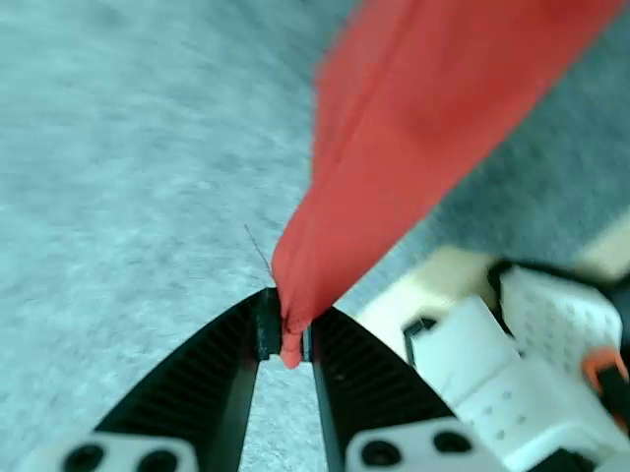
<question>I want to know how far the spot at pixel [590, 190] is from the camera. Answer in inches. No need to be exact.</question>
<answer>8 inches.</answer>
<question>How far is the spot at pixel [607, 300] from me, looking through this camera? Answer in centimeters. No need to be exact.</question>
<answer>22 centimeters.</answer>
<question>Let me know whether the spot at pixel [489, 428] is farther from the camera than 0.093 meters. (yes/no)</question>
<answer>Yes.</answer>
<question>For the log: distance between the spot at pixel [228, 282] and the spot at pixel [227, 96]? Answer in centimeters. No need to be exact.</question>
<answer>9 centimeters.</answer>
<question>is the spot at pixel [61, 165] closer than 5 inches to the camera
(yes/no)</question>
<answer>No.</answer>
